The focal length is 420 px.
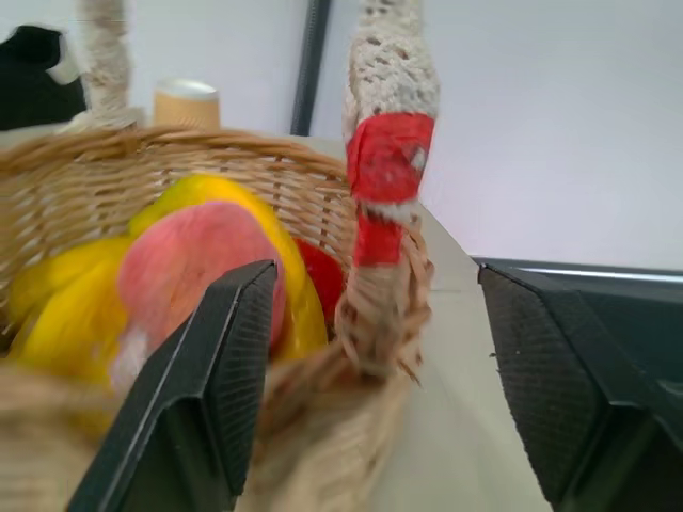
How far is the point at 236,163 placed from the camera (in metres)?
0.257

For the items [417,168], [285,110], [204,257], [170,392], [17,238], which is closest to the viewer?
[170,392]

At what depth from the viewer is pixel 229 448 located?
68mm

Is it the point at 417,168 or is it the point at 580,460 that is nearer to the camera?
the point at 580,460

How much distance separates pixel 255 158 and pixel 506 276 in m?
0.198

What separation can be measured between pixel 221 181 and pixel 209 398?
166 millimetres

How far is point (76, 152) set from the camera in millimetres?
223

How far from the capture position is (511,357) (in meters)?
0.086

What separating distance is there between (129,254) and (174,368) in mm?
112

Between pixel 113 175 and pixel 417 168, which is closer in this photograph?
pixel 417 168

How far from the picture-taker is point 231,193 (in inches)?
8.08

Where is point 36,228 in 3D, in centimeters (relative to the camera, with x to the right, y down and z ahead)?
(-15.9, -1.4, 22.1)

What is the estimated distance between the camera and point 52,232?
22.6 cm

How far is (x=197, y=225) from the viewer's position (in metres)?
0.158

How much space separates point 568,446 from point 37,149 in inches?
9.83

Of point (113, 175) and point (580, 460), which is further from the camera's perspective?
point (113, 175)

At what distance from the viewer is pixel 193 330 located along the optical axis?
0.228ft

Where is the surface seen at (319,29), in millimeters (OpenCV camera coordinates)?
(-29, -396, 732)

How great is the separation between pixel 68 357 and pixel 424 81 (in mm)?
168

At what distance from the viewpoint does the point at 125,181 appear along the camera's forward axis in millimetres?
244

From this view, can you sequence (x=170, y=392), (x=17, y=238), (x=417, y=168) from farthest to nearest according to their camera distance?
(x=17, y=238) → (x=417, y=168) → (x=170, y=392)

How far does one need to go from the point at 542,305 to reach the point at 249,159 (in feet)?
0.706

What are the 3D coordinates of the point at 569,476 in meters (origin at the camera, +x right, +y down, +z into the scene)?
(0.037, 0.035, 0.066)
